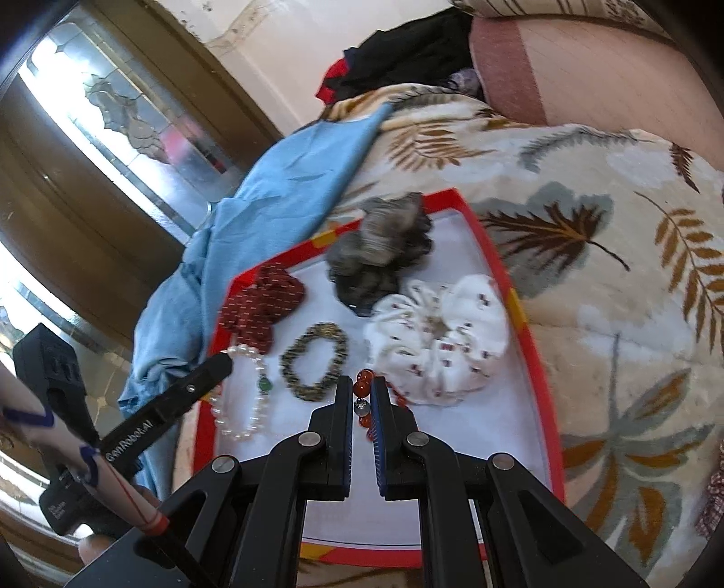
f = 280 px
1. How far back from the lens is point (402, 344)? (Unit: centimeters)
15.1 cm
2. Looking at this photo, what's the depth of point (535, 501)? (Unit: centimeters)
4.8 cm
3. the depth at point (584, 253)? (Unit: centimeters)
15.3 cm
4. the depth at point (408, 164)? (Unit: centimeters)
32.4 cm
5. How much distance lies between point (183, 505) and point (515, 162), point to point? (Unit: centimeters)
36.0 cm
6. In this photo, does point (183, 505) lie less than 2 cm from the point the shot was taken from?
no
